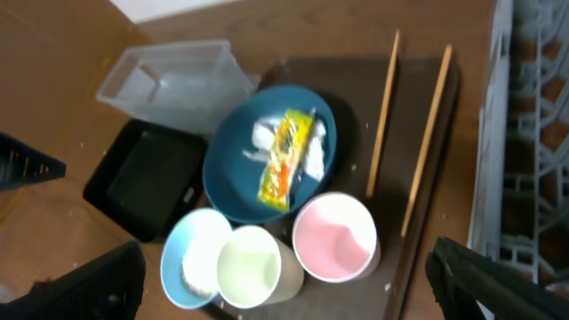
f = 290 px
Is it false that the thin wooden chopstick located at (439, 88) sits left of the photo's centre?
yes
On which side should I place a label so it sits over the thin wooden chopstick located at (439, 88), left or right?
right
